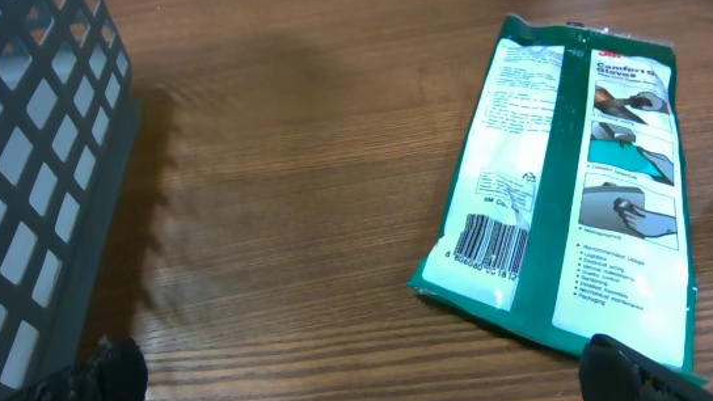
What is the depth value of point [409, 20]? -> Looks like 414 mm.
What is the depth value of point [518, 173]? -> Looks like 260 mm.
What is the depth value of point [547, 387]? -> Looks like 200 mm.
